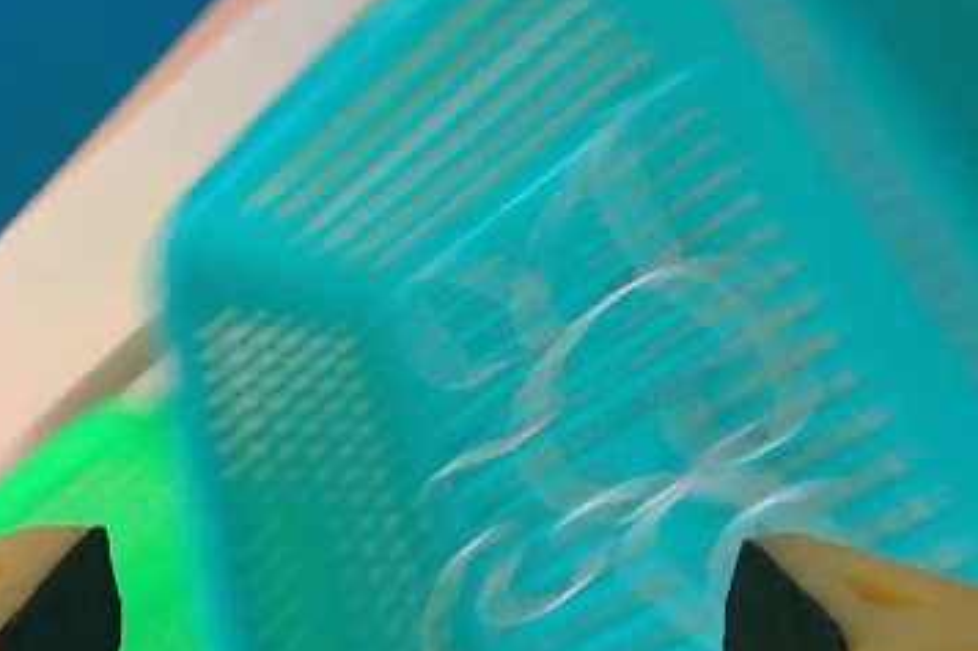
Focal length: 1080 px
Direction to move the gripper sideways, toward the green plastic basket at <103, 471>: left.
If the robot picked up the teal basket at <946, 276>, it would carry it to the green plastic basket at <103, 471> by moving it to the left in the frame.
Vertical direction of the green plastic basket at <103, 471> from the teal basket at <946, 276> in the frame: down
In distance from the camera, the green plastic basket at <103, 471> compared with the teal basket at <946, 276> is farther.
